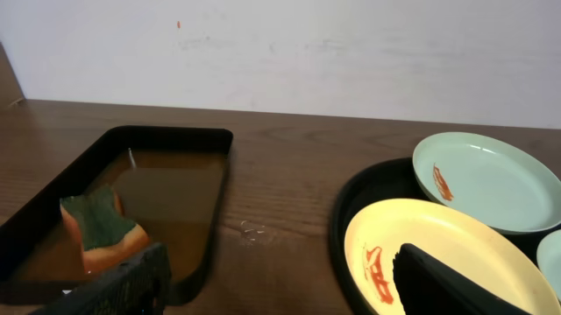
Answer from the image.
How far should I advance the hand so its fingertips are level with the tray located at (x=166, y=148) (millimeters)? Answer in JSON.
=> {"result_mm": 338}
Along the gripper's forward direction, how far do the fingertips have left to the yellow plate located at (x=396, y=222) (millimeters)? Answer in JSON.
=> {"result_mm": 197}
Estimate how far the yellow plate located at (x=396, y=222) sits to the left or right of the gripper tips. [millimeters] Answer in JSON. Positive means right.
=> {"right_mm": 134}
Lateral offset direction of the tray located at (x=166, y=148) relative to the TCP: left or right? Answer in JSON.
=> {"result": "left"}
